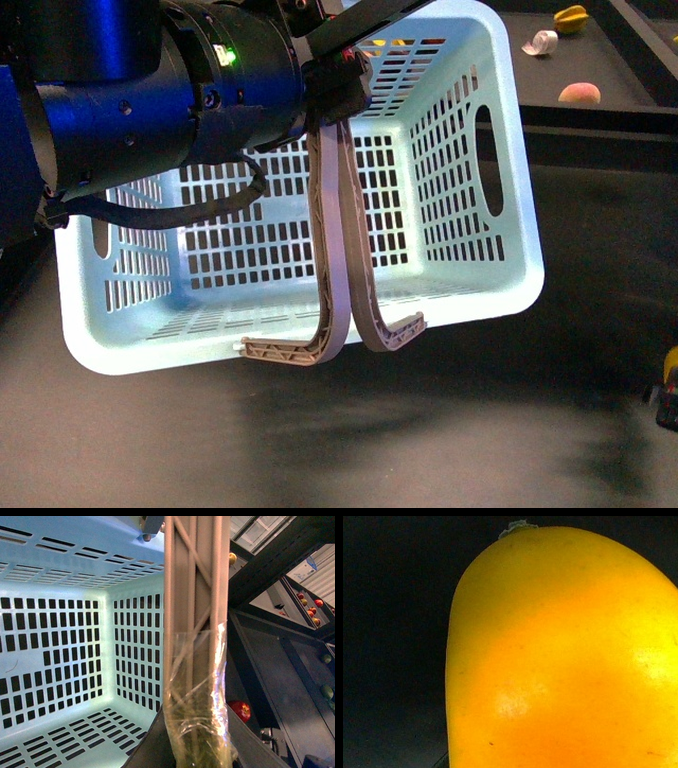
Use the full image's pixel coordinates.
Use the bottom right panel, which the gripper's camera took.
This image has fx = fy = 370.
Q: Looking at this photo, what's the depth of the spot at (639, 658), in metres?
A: 0.063m
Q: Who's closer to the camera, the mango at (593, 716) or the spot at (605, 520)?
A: the mango at (593, 716)
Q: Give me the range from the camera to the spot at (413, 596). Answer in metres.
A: 0.178m
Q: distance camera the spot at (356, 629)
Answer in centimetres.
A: 17.7cm
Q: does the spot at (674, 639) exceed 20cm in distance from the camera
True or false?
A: false
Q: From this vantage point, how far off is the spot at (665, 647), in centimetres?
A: 6.4cm
